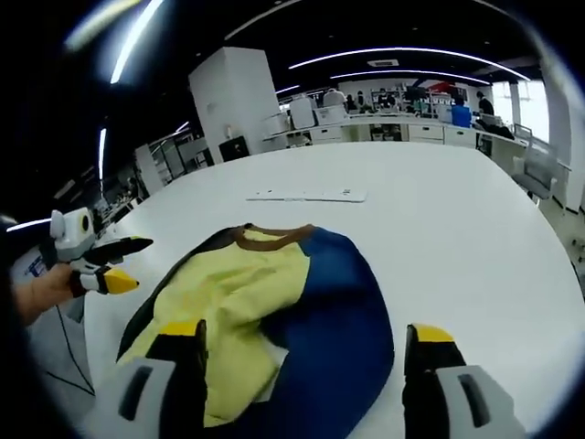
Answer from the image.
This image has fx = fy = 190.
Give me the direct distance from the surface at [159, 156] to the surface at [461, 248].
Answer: 657.4 cm
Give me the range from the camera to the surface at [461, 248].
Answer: 18.9 cm
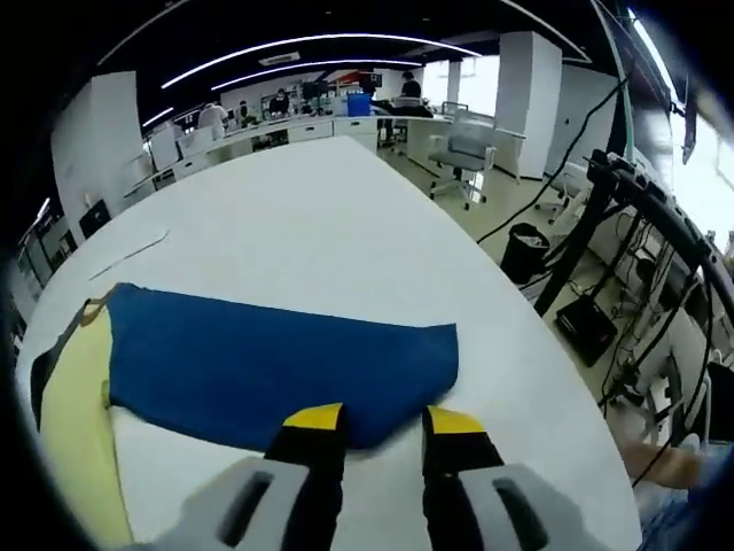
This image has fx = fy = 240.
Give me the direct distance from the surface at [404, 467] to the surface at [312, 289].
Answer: 16.1 cm
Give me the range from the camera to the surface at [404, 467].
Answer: 10.2 cm
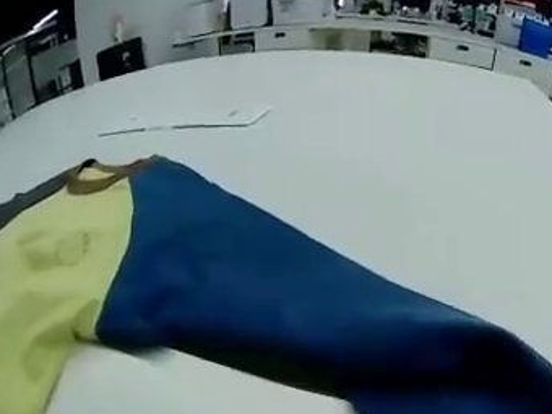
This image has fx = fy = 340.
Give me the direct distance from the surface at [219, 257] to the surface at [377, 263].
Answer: 9.3 cm
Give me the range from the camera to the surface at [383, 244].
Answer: 20.4 cm
